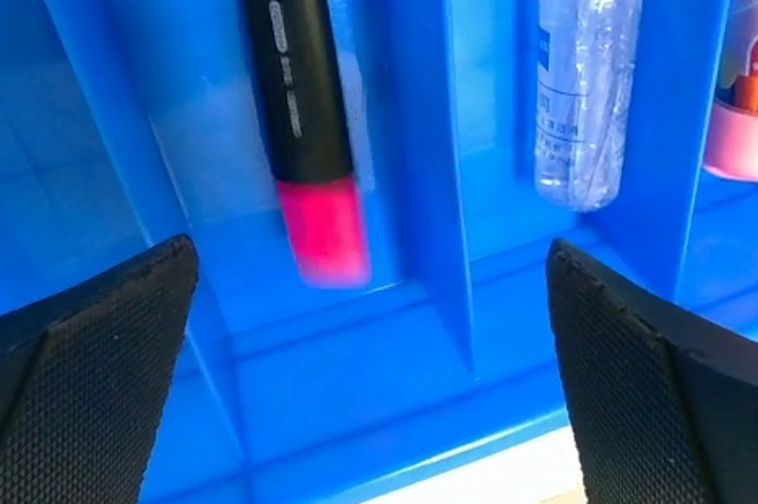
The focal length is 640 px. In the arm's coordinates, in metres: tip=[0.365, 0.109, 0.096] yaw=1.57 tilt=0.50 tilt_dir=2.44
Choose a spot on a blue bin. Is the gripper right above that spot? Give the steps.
Blue bin: at (67, 119)
Spot straight below the gripper: (316, 153)
Gap right in the image ≈ -0.070 m
Gap up in the image ≈ 0.010 m
Image right, in the arm's axes = (cos(yaw), sin(yaw)) = (cos(1.57), sin(1.57)) = (0.001, 1.000)
Image up, in the arm's axes = (-sin(yaw), cos(yaw)) = (-1.000, 0.001)
Move = gap right · image right + gap up · image up = -0.070 · (0.001, 1.000) + 0.010 · (-1.000, 0.001) = (-0.010, -0.070) m
New position = tip + move = (0.365, 0.109) + (-0.010, -0.070) = (0.355, 0.039) m
Length of the move = √((-0.010)² + (-0.070)²) = 0.071 m
Lined up (within 0.02 m)? 0.071 ≥ 0.02, so no
